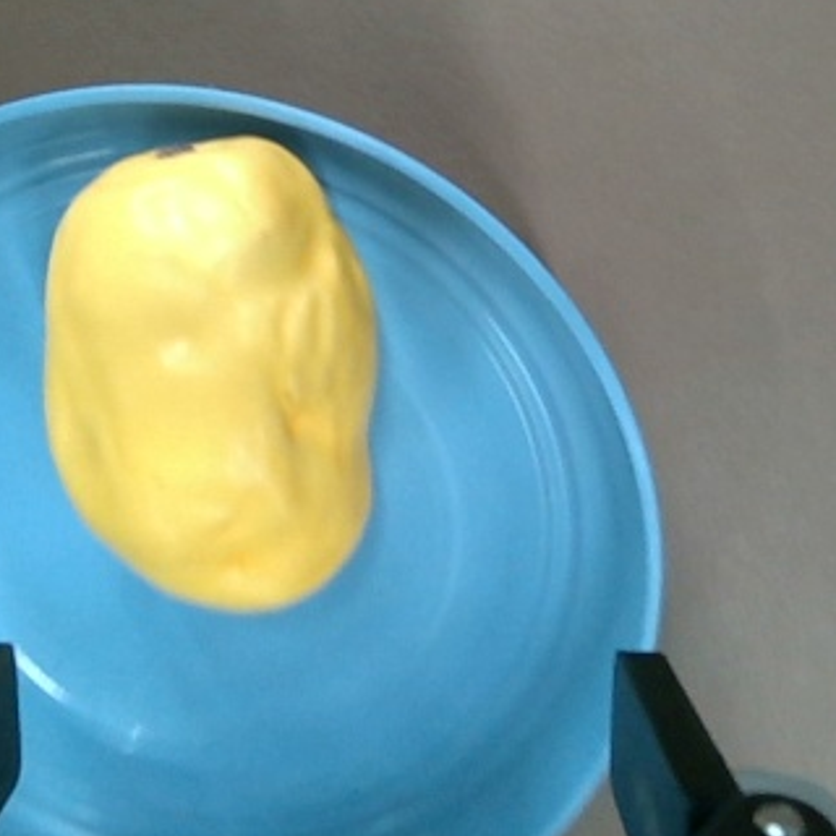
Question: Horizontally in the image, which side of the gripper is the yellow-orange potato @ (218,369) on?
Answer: left

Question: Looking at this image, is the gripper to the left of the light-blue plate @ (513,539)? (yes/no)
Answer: yes

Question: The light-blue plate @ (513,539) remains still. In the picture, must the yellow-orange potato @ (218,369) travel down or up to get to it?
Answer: down

